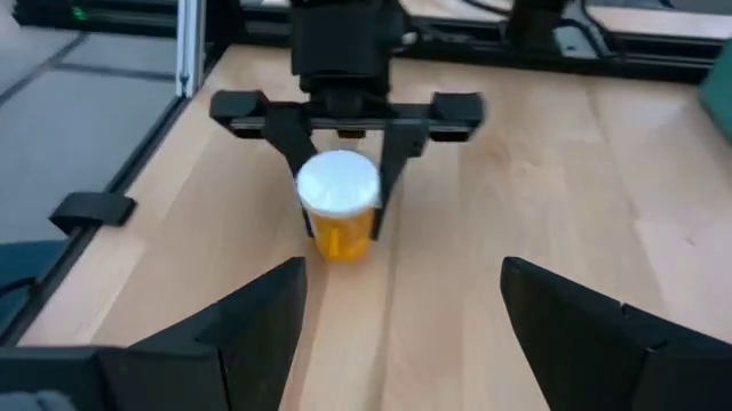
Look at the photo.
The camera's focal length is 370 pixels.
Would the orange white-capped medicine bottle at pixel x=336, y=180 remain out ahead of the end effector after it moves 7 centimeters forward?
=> Yes.
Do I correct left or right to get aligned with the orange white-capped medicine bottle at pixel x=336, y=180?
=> That's left.
